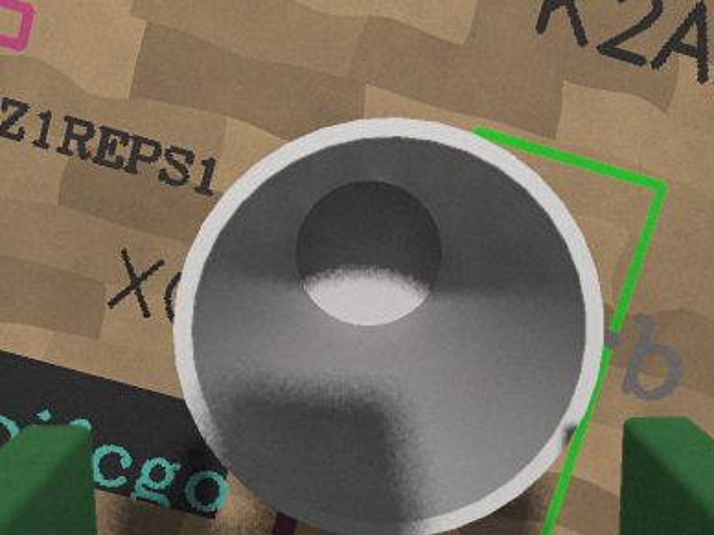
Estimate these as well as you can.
> Which one's further back, the point at (245,190) or the point at (694,344)? Reply in plain English.
The farther one is the point at (694,344).
> Give me the range from the camera to the cup at pixel (389,328). Reply in plain English.
Somewhere near 23.4 cm.
> Do you think the point at (541,302) or the point at (615,366) is closer to the camera? Reply in plain English.
The point at (541,302) is closer.
> Need depth of the point at (565,330) from the camera. Reply in plain English.
About 14.0 cm from the camera.
> Camera-to-point at (269,471) range? Reply in plain English.
13.7 cm or so.
> The point at (385,429) — depth? Reply in plain English.
Close to 17.0 cm.
> what's the real distance the point at (694,344) to the cup at pixel (389,328)
Reply in plain English.
It's about 10.0 cm.
